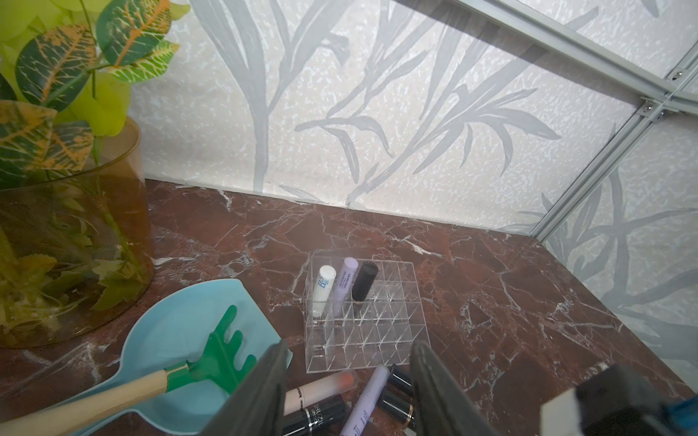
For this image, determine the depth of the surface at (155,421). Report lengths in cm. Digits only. 19.0
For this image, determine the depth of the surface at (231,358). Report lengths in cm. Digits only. 24.5
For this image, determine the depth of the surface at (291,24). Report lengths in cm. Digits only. 37.7
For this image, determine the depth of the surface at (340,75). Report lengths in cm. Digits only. 42.9
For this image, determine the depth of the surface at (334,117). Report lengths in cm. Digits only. 46.8
